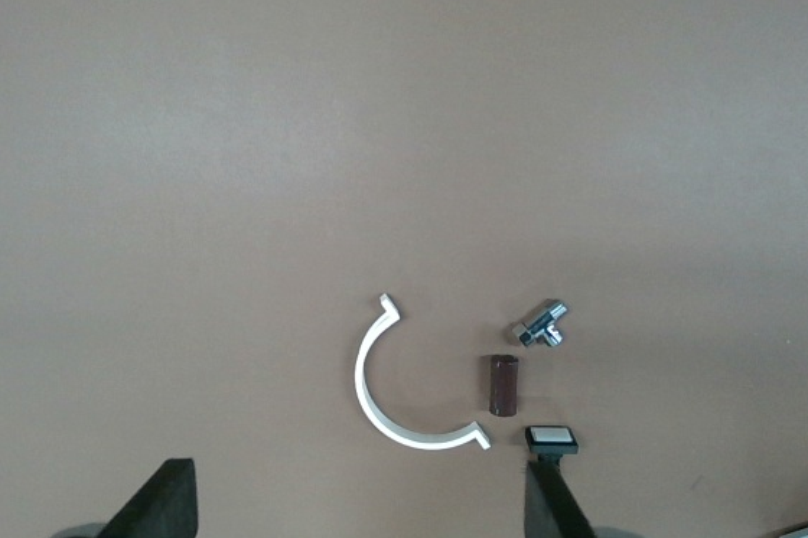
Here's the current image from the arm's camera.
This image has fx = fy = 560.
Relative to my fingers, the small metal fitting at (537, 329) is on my right.
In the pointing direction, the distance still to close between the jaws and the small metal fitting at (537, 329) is 42.0 centimeters.
